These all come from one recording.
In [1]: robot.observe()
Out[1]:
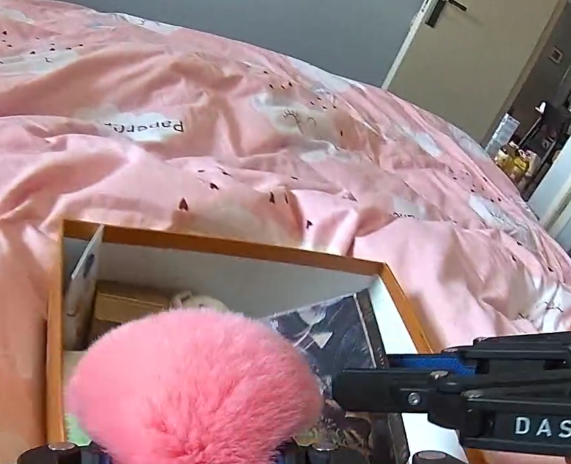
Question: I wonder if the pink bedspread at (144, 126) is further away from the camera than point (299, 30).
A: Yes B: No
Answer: B

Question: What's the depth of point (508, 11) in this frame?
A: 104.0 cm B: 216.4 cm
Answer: B

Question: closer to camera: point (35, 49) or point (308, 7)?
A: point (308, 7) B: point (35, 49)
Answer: B

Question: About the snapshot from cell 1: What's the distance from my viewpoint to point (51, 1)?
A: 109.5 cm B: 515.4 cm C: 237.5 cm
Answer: A

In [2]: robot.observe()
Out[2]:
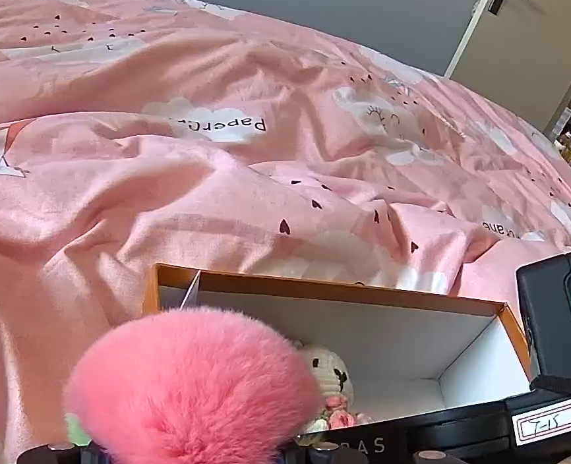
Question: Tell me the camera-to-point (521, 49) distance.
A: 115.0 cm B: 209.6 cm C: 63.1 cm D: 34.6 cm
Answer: B

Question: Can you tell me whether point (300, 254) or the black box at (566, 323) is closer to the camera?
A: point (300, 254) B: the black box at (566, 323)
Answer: B

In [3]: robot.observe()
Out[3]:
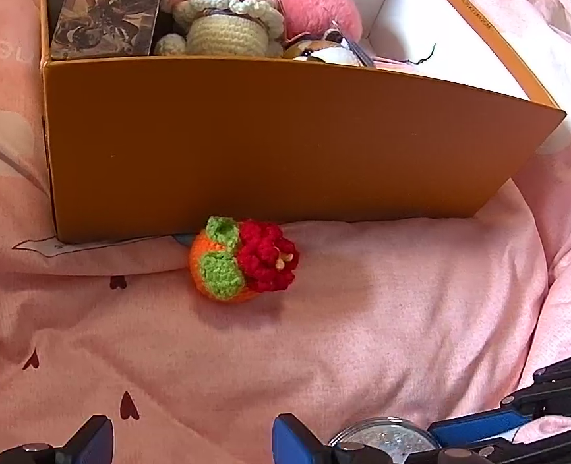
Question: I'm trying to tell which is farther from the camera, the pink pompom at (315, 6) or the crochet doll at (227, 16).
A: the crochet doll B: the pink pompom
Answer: B

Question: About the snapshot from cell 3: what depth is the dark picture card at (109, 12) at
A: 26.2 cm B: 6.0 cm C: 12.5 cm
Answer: A

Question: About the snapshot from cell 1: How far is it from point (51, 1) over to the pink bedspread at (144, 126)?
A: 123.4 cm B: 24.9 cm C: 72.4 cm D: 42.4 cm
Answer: C

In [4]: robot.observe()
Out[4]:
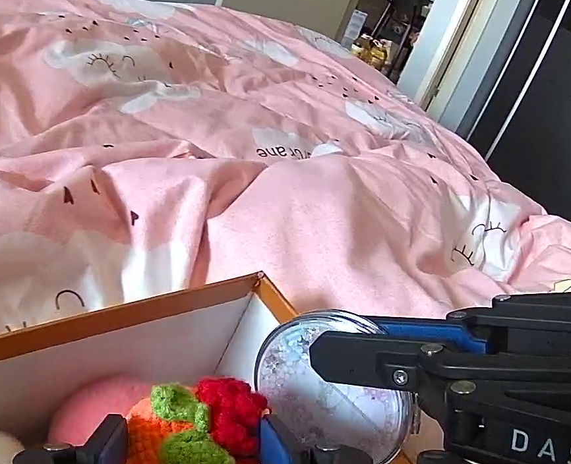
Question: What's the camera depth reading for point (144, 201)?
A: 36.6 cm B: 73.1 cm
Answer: A

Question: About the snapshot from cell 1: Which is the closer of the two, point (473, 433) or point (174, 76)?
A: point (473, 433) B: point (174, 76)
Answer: A

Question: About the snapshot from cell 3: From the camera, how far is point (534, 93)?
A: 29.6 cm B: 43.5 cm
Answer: A

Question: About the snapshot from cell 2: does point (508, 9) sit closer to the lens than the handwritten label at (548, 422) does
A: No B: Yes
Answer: A

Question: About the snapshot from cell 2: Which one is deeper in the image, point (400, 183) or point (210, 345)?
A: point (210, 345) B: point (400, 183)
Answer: B

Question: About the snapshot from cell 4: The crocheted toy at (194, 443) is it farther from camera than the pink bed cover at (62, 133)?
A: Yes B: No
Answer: B

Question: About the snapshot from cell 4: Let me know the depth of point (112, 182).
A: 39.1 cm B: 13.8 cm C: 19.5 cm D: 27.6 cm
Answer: A

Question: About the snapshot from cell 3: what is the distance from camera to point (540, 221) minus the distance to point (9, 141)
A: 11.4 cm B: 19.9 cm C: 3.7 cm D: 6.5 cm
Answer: A

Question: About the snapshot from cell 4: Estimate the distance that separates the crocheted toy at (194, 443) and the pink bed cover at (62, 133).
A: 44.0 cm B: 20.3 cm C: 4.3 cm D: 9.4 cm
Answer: A

